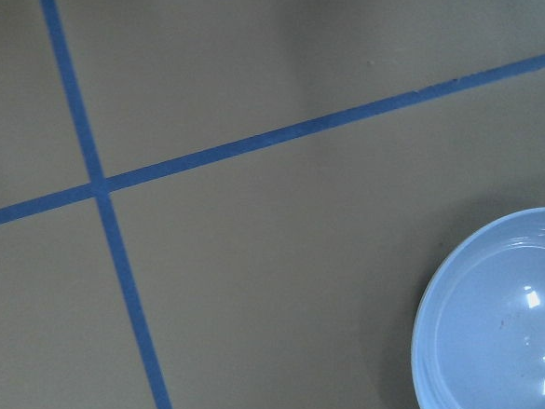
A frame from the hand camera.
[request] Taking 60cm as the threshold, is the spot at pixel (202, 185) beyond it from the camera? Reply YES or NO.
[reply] NO
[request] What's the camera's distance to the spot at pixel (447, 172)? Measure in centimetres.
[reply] Its depth is about 32.2cm.
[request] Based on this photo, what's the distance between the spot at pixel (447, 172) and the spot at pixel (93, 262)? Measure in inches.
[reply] Just about 10.2in.
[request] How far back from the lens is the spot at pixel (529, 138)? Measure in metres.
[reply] 0.327m from the camera.
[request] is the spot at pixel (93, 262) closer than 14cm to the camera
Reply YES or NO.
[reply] NO
